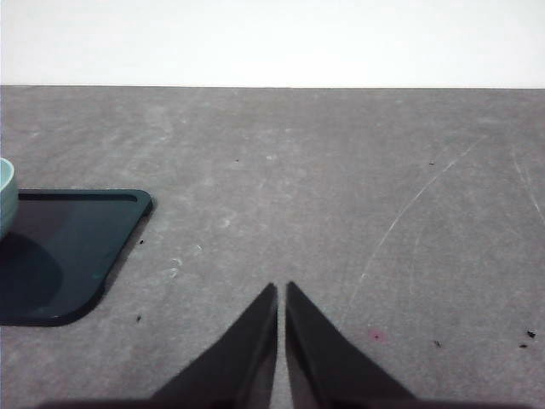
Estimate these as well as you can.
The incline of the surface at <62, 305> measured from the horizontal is 7 deg.
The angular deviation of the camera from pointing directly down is 55 deg.
